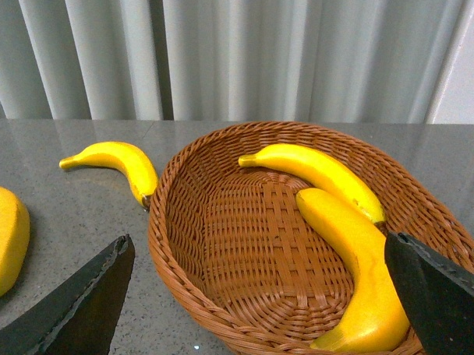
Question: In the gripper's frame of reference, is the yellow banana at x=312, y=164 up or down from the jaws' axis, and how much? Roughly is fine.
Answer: Shift 4 inches down.

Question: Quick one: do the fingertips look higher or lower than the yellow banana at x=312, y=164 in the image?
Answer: In the image, the fingertips appear lower than the yellow banana at x=312, y=164.

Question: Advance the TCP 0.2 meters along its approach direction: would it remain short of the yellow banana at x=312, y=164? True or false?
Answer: True

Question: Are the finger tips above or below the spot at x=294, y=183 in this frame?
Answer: The finger tips appear below the spot at x=294, y=183 in the frame.

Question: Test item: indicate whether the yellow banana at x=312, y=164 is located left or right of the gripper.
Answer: Right for the yellow banana at x=312, y=164.

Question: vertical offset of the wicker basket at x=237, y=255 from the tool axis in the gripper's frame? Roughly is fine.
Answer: It's 6 inches down.

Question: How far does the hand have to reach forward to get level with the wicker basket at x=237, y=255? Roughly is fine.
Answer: That'd be 6 inches.

